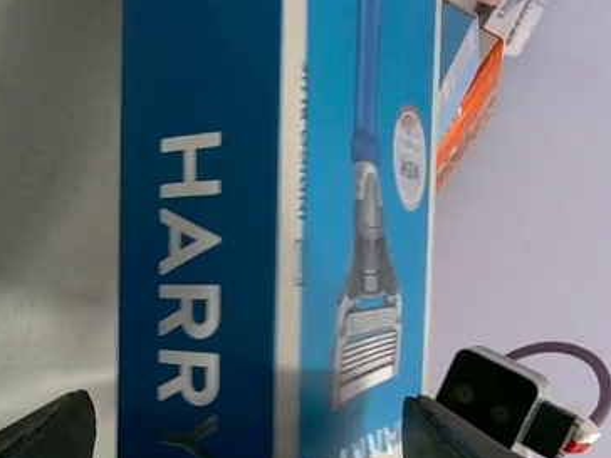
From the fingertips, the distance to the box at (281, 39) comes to 7.7 cm.
